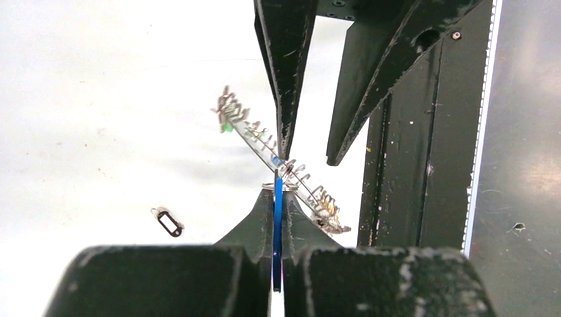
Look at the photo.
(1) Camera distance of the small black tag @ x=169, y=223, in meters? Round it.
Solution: 0.46 m
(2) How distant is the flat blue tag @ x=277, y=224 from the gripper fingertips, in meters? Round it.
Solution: 0.05 m
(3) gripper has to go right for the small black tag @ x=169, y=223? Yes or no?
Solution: no
